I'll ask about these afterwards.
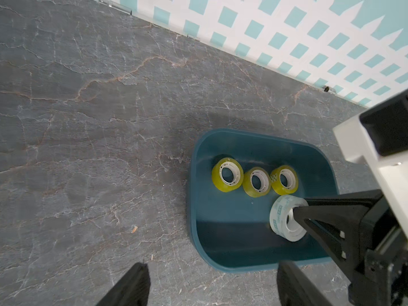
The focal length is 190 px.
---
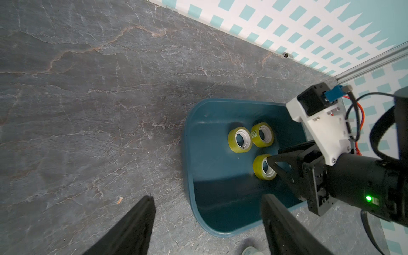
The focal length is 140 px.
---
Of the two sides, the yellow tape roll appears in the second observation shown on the right.
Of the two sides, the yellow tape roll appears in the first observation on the right.
